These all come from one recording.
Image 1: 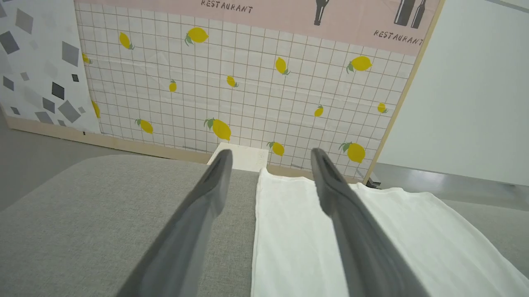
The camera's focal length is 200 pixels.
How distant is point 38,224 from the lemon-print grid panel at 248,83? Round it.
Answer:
roughly 69 centimeters
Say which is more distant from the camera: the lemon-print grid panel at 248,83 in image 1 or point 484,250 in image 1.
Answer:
The lemon-print grid panel at 248,83 in image 1.
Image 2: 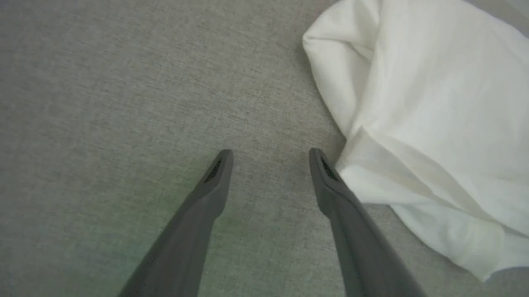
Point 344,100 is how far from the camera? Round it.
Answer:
I'd say 14 centimeters.
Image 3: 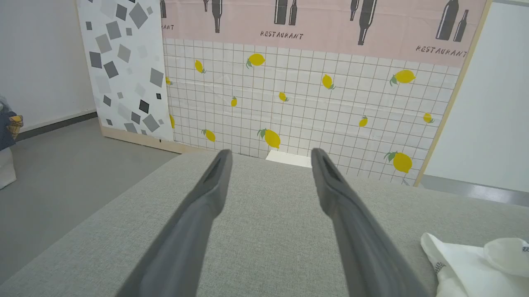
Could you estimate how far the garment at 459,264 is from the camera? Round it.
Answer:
The garment at 459,264 sits about 24 centimeters away.
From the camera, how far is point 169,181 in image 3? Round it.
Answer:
It's about 39 centimeters away.
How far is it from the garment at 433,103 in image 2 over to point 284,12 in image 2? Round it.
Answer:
They're about 13 centimeters apart.
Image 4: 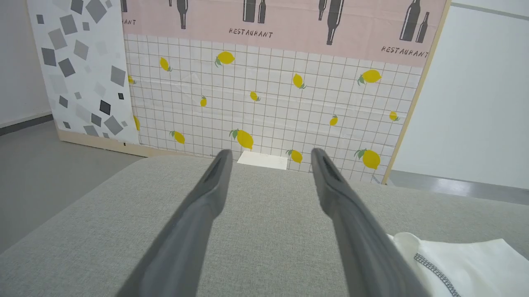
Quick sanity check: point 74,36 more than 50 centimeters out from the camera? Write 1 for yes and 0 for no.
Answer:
1
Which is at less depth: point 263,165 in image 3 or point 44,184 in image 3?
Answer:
It looks like point 263,165 in image 3 is nearer.
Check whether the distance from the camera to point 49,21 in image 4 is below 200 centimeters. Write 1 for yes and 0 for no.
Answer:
1
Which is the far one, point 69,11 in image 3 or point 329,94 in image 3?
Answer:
Point 69,11 in image 3, it's more distant.
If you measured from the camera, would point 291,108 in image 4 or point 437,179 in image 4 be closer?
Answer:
The nearer one is point 291,108 in image 4.
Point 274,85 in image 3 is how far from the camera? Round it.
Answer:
92 centimeters from the camera.
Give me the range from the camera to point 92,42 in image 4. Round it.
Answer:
That's 91 centimeters.
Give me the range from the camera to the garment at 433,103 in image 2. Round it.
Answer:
Depth: 14 centimeters.
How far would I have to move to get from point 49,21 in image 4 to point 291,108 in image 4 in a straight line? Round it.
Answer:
My estimate is 121 centimeters.
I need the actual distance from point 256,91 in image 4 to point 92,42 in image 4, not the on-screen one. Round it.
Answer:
It comes to 80 centimeters.
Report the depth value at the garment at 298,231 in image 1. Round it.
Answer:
It's 27 centimeters away.
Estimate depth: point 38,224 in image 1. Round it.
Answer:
It's 23 centimeters away.
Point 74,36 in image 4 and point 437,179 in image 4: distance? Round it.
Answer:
The distance is about 201 centimeters.
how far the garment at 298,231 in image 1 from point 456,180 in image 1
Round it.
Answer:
Around 137 centimeters.
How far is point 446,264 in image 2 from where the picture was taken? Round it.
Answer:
That's 15 centimeters.
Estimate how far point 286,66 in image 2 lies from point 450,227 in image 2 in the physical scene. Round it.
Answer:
Approximately 16 centimeters.
